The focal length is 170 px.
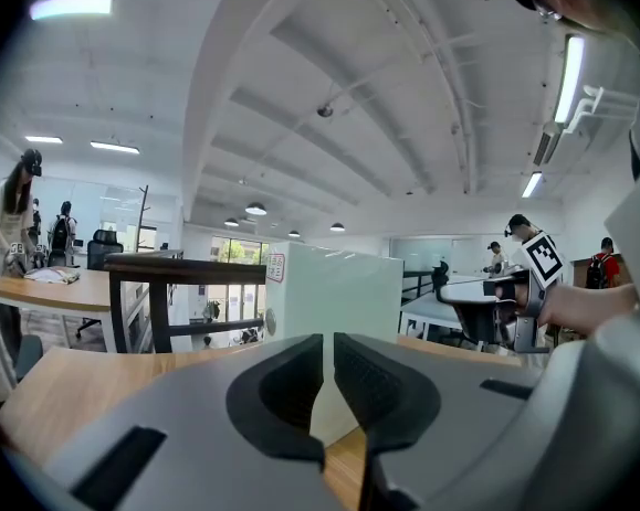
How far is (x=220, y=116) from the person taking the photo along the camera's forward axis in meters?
2.54

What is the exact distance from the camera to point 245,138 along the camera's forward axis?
10.956 ft

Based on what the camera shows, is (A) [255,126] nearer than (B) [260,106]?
No

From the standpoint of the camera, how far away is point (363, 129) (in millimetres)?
2900

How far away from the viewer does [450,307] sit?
1181 mm

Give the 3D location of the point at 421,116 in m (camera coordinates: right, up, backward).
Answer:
(1.791, 2.490, -2.149)

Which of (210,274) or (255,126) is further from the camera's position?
(255,126)

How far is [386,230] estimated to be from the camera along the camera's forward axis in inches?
238.95

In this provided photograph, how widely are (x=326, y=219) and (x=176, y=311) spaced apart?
21.917 feet

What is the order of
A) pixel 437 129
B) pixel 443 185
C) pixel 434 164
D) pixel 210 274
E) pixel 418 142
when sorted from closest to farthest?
pixel 210 274 → pixel 437 129 → pixel 418 142 → pixel 434 164 → pixel 443 185

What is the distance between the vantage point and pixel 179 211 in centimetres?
378.3

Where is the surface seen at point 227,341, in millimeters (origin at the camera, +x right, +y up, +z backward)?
(-3446, -3197, -5447)

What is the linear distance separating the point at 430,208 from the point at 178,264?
6406 mm

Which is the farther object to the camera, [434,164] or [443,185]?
[443,185]

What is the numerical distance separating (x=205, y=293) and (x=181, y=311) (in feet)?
17.43

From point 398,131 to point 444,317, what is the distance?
3.49 metres

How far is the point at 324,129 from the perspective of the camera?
3077 millimetres

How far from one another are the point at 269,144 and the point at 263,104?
118.2 cm

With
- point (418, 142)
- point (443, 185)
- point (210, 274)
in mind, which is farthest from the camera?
point (443, 185)

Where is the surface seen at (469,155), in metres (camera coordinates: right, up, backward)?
(3.055, 2.068, -2.389)

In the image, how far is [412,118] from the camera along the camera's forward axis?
2263mm

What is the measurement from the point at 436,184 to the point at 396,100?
11.533ft

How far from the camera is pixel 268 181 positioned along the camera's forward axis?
5339 mm
